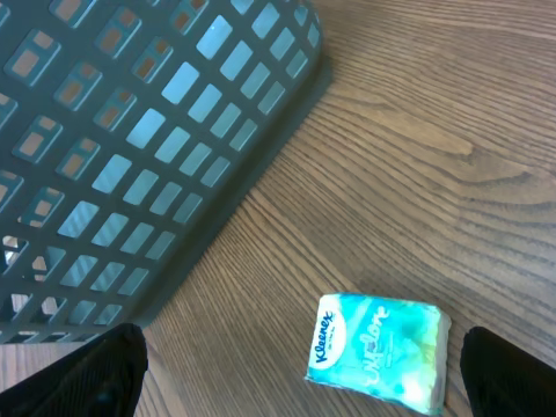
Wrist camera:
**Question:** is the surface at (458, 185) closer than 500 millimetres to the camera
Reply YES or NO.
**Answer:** YES

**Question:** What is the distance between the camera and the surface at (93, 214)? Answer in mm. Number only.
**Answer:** 257

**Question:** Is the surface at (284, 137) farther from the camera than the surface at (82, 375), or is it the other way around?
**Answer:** surface at (284, 137)

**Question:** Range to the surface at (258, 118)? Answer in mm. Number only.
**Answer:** 299

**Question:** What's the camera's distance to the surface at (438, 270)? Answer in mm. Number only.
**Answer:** 222

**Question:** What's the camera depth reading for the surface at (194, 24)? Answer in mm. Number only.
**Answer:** 227

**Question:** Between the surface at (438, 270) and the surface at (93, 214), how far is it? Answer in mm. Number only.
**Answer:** 225

